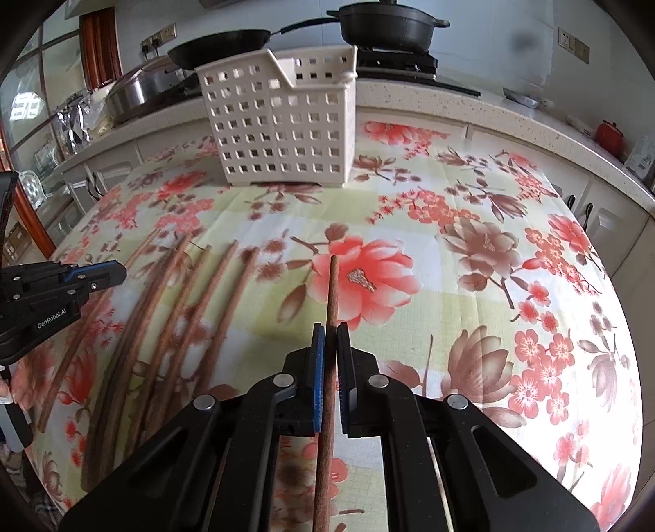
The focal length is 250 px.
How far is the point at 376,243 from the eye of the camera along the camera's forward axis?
195 millimetres

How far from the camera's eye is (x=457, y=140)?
327 millimetres

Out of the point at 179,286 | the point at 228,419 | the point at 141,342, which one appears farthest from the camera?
the point at 179,286

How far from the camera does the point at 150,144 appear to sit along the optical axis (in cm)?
44.5

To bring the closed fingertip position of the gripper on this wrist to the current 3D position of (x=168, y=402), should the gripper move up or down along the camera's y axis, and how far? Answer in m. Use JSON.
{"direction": "down", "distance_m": 0.043}

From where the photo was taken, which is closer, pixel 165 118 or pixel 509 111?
pixel 509 111

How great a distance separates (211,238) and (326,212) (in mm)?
108

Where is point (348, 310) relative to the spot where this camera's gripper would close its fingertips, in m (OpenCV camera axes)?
(0.011, -0.012, 0.027)

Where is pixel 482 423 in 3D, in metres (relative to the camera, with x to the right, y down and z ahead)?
(0.045, 0.045, 0.054)

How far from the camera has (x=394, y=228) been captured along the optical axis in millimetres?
207

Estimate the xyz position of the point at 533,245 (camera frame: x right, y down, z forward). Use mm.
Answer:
(201, -25, 188)

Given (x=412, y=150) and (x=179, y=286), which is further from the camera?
(x=412, y=150)

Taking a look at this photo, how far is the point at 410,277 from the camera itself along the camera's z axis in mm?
171

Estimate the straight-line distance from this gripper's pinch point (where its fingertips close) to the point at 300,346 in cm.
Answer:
2.2

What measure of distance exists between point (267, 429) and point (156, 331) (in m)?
0.139

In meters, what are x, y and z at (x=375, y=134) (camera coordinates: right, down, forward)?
(0.073, -0.214, 0.352)

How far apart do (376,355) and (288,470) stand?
0.079 metres

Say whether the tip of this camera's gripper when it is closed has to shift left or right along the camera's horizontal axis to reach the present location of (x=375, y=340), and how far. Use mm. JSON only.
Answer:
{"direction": "right", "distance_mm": 26}

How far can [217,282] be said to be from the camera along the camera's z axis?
0.571ft

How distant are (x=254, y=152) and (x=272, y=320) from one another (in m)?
0.181

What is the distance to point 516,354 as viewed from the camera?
12.4 cm

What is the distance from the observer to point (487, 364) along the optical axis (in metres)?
0.123

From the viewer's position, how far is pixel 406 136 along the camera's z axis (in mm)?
346

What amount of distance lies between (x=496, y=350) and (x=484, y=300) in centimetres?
3.9

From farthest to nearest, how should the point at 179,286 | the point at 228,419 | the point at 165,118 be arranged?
the point at 165,118, the point at 179,286, the point at 228,419

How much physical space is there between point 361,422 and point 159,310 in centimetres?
16.7

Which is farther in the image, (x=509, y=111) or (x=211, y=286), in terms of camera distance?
(x=509, y=111)
